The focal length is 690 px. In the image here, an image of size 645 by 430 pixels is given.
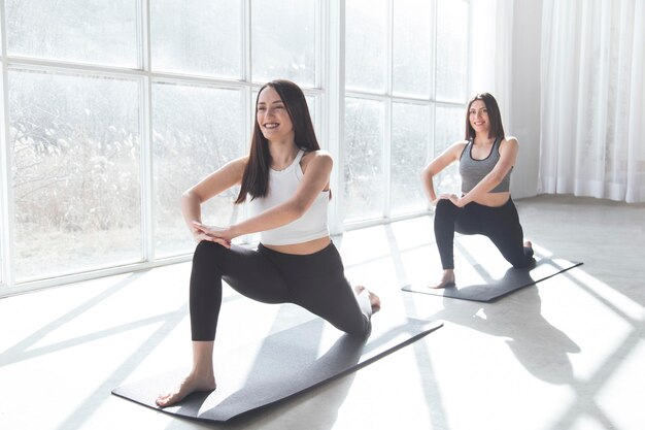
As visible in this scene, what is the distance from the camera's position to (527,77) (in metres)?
8.20

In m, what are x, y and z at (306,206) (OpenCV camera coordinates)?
(-0.05, -0.03, 2.13)

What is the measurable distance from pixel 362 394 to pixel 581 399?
0.62 m

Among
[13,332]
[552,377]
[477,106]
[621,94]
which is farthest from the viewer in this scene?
[621,94]

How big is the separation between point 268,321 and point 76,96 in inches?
67.8

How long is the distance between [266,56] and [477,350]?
10.0 ft

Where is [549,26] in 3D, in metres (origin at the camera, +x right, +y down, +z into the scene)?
(2.65, -2.20, 8.04)

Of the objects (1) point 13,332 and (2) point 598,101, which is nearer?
(1) point 13,332

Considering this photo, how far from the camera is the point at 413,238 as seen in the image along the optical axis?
17.3ft

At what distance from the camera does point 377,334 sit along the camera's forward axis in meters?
2.57

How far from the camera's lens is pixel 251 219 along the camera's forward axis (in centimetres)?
206

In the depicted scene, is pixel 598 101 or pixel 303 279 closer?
pixel 303 279

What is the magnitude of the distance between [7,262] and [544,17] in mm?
6756

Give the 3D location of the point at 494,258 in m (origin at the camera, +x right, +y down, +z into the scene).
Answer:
(1.08, 0.27, 4.34)

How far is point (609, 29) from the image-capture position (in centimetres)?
762

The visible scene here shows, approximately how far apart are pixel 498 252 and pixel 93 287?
8.43 ft

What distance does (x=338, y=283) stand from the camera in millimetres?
2328

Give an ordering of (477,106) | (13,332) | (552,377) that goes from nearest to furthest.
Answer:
(552,377), (13,332), (477,106)

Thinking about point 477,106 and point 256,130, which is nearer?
point 256,130

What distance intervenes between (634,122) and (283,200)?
632 centimetres

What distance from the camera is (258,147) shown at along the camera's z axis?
228 cm

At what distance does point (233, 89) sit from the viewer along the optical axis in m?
4.59

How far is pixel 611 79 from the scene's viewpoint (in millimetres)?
7703
